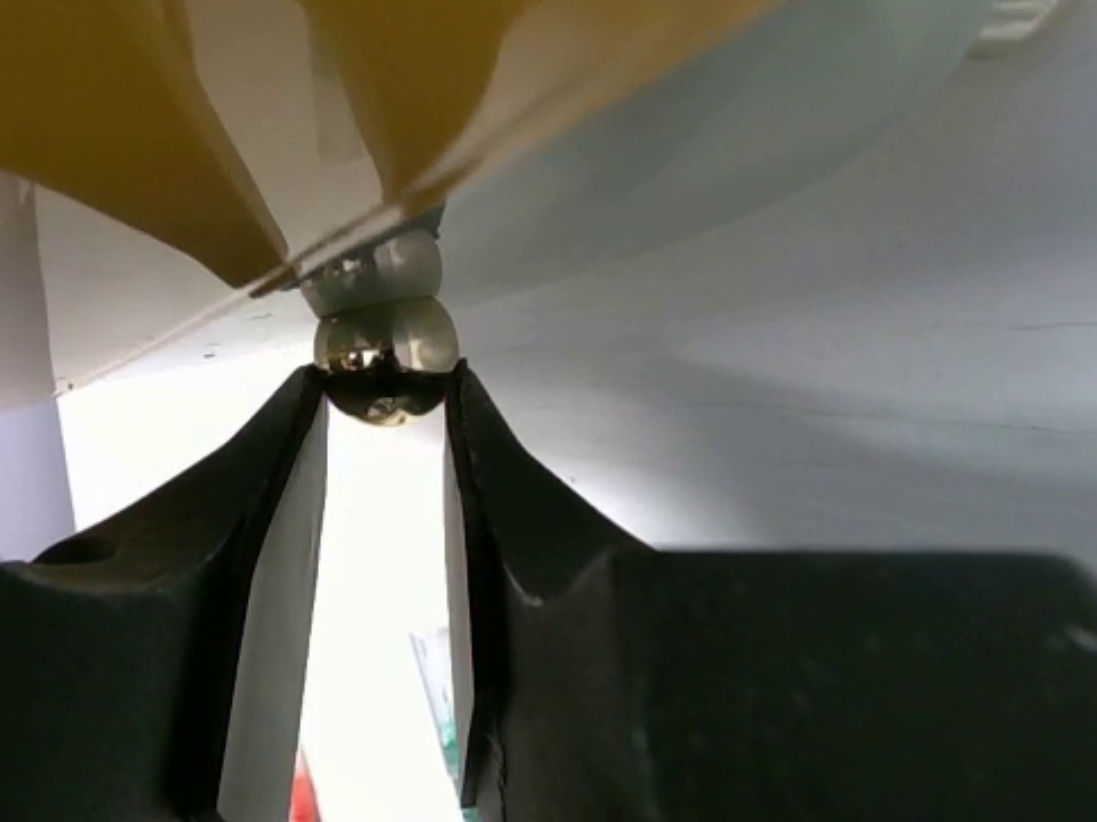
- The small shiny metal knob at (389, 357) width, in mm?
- 21 millimeters
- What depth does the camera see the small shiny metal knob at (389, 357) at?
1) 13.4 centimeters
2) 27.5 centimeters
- 1)
